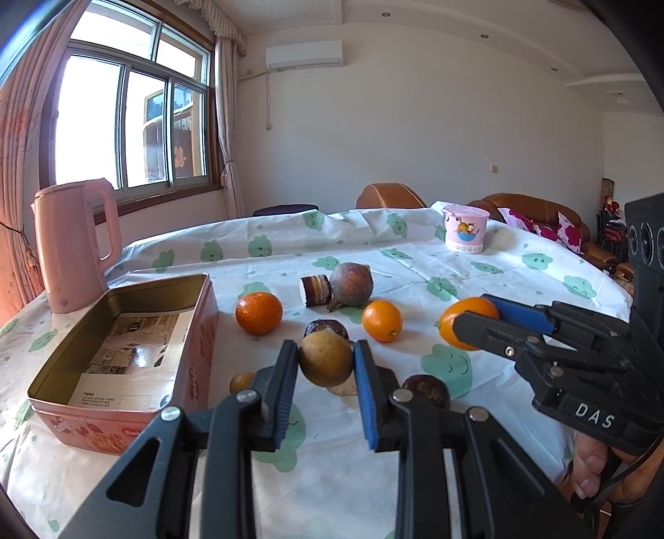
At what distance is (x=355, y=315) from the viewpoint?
0.266 meters

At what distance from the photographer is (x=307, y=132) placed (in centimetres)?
223.8

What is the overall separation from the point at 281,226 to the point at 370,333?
0.326 m

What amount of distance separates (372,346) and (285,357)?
12.9 centimetres

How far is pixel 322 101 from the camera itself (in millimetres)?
2089

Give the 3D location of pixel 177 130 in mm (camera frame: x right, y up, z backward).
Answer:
(-1206, 1254, -1540)

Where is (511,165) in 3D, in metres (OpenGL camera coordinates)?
(2.210, 1.399, -2.154)

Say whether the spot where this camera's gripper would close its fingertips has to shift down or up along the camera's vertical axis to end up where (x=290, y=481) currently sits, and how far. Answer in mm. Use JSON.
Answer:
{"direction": "down", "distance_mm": 73}

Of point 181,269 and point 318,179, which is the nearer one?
point 181,269

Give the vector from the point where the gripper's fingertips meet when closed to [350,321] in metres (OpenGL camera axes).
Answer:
(0.027, -0.004, -0.125)

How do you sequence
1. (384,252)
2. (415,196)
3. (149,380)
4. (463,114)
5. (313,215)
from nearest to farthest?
(149,380) → (384,252) → (313,215) → (415,196) → (463,114)

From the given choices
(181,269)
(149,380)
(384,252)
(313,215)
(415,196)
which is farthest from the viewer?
(415,196)

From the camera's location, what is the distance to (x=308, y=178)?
243.0cm

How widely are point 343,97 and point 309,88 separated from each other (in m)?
0.367

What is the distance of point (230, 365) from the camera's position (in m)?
0.198

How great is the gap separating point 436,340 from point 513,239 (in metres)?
0.388

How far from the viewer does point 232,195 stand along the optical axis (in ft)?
7.185

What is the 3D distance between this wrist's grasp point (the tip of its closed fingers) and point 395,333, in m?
0.101

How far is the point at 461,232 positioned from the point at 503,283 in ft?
0.517

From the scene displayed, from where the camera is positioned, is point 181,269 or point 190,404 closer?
point 190,404

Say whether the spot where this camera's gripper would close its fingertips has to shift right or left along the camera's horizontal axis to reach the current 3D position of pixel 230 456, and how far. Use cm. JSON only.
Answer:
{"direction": "left", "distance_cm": 2.4}

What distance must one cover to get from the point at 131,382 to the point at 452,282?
397 millimetres

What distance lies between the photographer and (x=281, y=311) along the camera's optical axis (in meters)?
0.244

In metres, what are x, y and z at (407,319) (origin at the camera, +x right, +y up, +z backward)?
(0.087, -0.037, -0.253)

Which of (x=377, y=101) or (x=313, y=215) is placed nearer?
(x=313, y=215)

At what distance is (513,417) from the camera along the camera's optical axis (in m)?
0.123

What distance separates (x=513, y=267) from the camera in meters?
0.375
